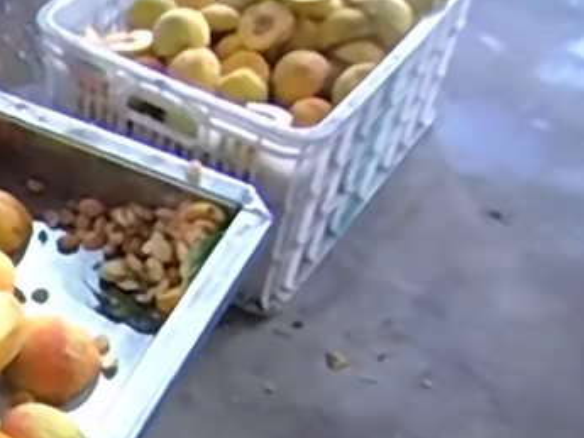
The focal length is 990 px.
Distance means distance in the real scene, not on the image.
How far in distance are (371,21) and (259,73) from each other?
140 mm

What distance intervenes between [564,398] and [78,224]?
711mm

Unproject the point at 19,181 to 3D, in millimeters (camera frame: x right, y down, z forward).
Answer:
(-199, -29, 709)

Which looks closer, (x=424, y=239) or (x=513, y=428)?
(x=513, y=428)

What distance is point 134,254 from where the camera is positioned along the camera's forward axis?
64.5cm

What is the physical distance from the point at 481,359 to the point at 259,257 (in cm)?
28.5

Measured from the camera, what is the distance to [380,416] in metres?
1.12

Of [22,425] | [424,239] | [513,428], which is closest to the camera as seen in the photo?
[22,425]

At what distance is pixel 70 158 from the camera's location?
675 mm

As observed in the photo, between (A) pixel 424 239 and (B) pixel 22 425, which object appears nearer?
(B) pixel 22 425

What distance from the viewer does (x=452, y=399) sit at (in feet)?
3.80

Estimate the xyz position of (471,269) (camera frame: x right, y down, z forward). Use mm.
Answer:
(218, 66, 1322)

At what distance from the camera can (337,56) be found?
3.876 ft

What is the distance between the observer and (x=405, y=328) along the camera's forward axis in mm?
1226

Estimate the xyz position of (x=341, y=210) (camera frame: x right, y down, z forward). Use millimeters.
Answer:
(57, -10, 1285)

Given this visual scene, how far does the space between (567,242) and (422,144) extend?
251 mm

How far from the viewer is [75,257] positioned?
67.0 centimetres

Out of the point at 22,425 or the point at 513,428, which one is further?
the point at 513,428

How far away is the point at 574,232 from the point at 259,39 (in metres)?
0.52

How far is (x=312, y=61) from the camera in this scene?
1.15m

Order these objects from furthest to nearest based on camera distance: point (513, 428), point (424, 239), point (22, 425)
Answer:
point (424, 239)
point (513, 428)
point (22, 425)

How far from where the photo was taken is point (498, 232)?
1394 millimetres

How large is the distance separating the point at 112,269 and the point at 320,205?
562 mm
